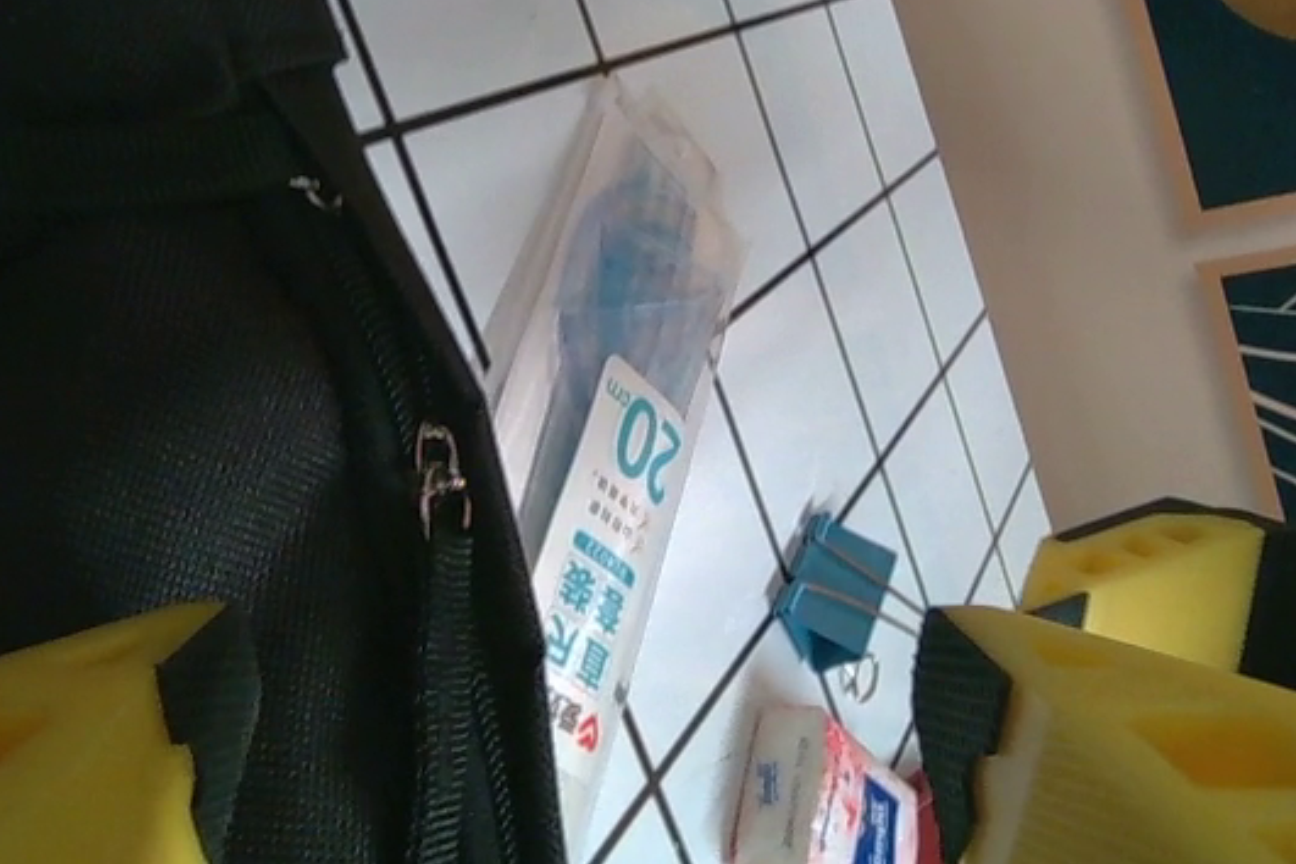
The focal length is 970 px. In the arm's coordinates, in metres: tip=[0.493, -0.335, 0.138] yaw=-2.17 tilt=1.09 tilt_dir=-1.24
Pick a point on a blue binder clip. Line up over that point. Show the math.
Blue binder clip: at (838, 591)
Where the gripper would land: (62, 637)
Offset right in the picture: about 0.263 m
Offset up in the picture: about 0.016 m
Picture right, in the arm's axes = (cos(yaw), sin(yaw)) = (cos(-2.17), sin(-2.17)) = (-0.564, -0.826)
Picture up, in the arm's axes = (-sin(yaw), cos(yaw)) = (0.826, -0.564)
Move = offset right * picture right + offset up * picture up = 0.263 * (-0.564, -0.826) + 0.016 * (0.826, -0.564) = (-0.135, -0.226) m
Target = tip + move = (0.493, -0.335) + (-0.135, -0.226) = (0.358, -0.561) m
Length of the move = sqrt((-0.135)^2 + (-0.226)^2) = 0.263 m
Lined up already (within 0.02 m)? 0.263 >= 0.02, so no
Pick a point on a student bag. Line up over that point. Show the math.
Student bag: at (37, 196)
Where the gripper would land: (62, 637)
Offset right in the picture: about -0.036 m
Offset up in the picture: about 0.055 m
Picture right, in the arm's axes = (cos(yaw), sin(yaw)) = (cos(-2.17), sin(-2.17)) = (-0.564, -0.826)
Picture up, in the arm's axes = (-sin(yaw), cos(yaw)) = (0.826, -0.564)
Move = offset right * picture right + offset up * picture up = -0.036 * (-0.564, -0.826) + 0.055 * (0.826, -0.564) = (0.066, -0.001) m
Target = tip + move = (0.493, -0.335) + (0.066, -0.001) = (0.559, -0.336) m
Length of the move = sqrt(0.066^2 + (-0.001)^2) = 0.066 m
Lined up already (within 0.02 m)? 0.066 >= 0.02, so no
